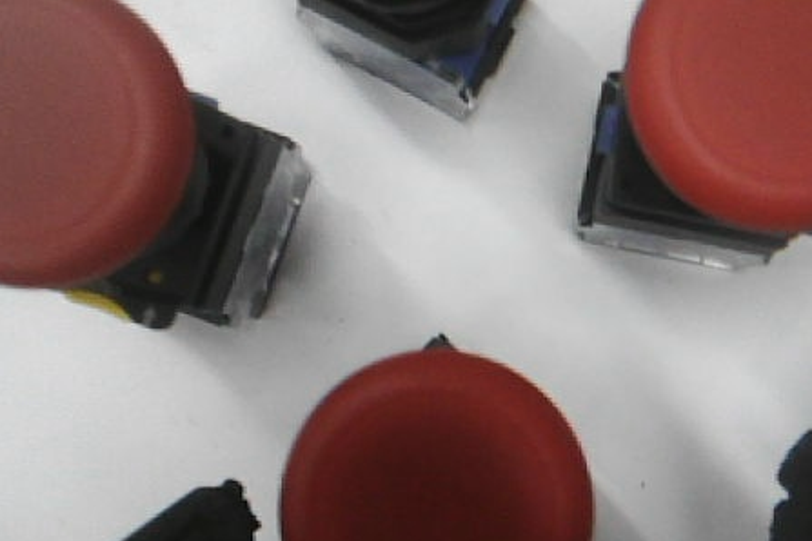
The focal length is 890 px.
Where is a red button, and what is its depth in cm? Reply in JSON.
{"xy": [438, 498], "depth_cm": 10.6}
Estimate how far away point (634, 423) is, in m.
0.182
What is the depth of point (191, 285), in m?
0.146
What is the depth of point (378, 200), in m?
0.183
